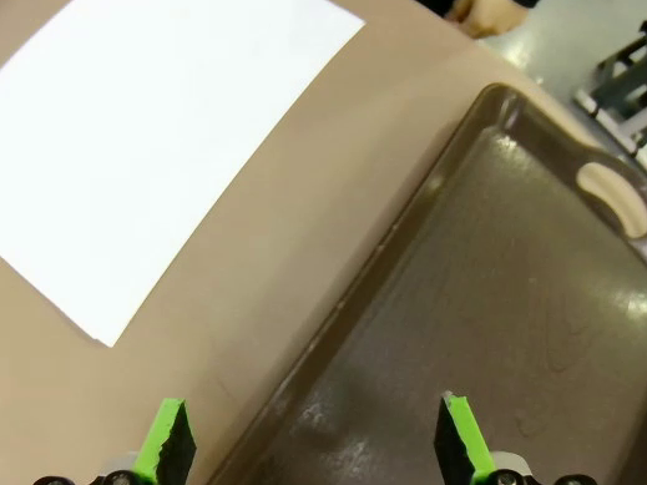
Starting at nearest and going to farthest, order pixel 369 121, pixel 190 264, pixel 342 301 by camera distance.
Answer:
pixel 342 301 → pixel 190 264 → pixel 369 121

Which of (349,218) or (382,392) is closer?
(382,392)

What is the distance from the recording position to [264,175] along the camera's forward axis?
0.916 feet

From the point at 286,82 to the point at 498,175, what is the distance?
0.534ft

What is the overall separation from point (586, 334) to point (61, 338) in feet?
1.16

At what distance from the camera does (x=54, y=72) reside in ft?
0.90

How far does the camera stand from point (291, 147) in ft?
0.94

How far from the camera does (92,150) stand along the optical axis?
0.26 m

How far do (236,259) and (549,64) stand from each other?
6.032 feet

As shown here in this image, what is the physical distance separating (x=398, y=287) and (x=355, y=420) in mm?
84

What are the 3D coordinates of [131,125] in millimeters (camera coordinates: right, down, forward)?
(-126, -79, 273)

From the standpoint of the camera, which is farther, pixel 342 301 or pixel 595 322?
pixel 595 322

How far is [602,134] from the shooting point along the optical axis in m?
1.58

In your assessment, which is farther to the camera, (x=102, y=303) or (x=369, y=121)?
(x=369, y=121)

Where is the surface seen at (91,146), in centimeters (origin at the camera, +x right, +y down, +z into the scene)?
(-15.2, -6.5, 26.5)

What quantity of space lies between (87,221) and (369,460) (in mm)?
225

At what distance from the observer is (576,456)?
261 millimetres

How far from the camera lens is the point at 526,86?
0.34m

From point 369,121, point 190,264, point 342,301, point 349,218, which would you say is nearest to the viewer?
point 342,301

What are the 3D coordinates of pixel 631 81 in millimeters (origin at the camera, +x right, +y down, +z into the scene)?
(1199, -646, 1383)

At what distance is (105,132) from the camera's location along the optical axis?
26.8cm

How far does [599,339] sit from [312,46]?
30.5 centimetres

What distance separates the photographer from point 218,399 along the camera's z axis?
241mm
